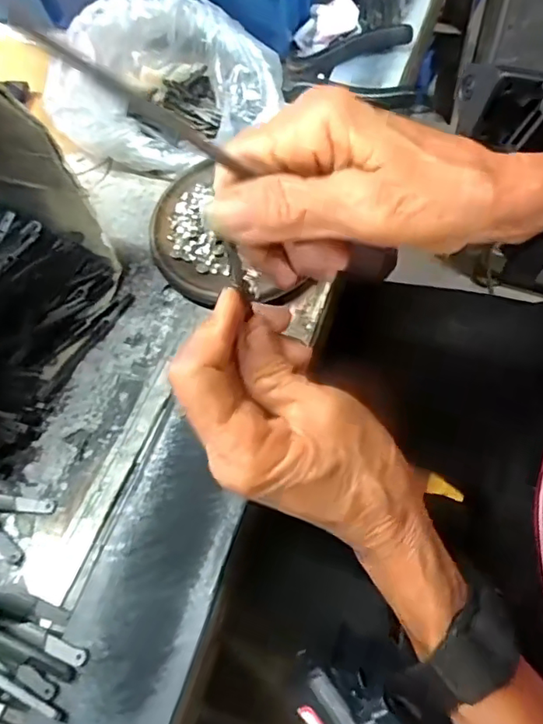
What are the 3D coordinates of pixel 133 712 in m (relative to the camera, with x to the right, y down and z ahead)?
(-0.056, 0.144, 0.239)

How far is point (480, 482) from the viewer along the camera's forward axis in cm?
41.2

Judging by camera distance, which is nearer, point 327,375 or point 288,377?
point 288,377

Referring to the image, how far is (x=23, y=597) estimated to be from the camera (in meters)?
0.270

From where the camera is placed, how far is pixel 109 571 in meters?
0.264

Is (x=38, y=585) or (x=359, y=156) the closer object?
(x=359, y=156)

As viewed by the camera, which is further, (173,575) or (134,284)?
(134,284)

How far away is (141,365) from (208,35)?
0.773 feet

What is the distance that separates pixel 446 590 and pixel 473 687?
3.3cm

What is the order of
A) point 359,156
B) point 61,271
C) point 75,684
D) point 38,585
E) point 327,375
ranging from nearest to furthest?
point 359,156
point 75,684
point 38,585
point 61,271
point 327,375

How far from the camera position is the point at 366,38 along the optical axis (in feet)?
1.236

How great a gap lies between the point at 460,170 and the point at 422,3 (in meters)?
0.327

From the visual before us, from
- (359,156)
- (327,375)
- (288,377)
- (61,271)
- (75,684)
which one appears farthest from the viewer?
(327,375)

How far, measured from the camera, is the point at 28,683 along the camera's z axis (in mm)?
246

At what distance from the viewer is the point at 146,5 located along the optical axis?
0.341 meters

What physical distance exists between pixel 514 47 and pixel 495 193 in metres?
1.379

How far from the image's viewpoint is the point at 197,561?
261mm

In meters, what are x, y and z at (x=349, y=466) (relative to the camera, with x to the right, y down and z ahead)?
(0.029, 0.038, 0.198)

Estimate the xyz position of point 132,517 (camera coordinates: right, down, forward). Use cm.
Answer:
(-6.6, 7.4, 27.3)

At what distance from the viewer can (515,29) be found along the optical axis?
49.89 inches

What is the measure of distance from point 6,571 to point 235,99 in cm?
32.1

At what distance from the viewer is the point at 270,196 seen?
18.1cm

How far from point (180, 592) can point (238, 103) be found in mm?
312
